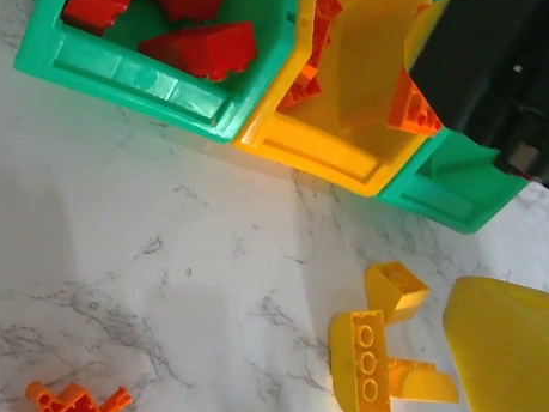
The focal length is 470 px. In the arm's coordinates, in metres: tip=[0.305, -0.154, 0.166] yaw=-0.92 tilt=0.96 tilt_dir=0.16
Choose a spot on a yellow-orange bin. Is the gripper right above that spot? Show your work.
Yellow-orange bin: at (341, 115)
Going straight down, the gripper lands at: (26, 291)
Error right in the image ≈ 0.212 m
Error up in the image ≈ 0.131 m
Image right, in the arm's axes = (cos(yaw), sin(yaw)) = (cos(-0.92), sin(-0.92)) = (0.606, -0.796)
Image up, in the arm's axes = (-sin(yaw), cos(yaw)) = (0.796, 0.606)
Move = error right · image right + error up · image up = 0.212 · (0.606, -0.796) + 0.131 · (0.796, 0.606) = (0.233, -0.089) m
Target = tip + move = (0.305, -0.154) + (0.233, -0.089) = (0.538, -0.243) m
Distance to move = √(0.233² + (-0.089)²) = 0.249 m
Lined up (within 0.02 m)? 0.249 ≥ 0.02, so no
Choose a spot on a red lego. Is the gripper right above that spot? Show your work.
Red lego: at (213, 52)
Going straight down, the gripper lands at: (26, 291)
Error right in the image ≈ 0.059 m
Error up in the image ≈ 0.114 m
Image right, in the arm's axes = (cos(yaw), sin(yaw)) = (cos(-0.92), sin(-0.92)) = (0.606, -0.796)
Image up, in the arm's axes = (-sin(yaw), cos(yaw)) = (0.796, 0.606)
Move = error right · image right + error up · image up = 0.059 · (0.606, -0.796) + 0.114 · (0.796, 0.606) = (0.126, 0.022) m
Target = tip + move = (0.305, -0.154) + (0.126, 0.022) = (0.431, -0.132) m
Distance to move = √(0.126² + 0.022²) = 0.128 m
Lined up (within 0.02 m)? 0.128 ≥ 0.02, so no
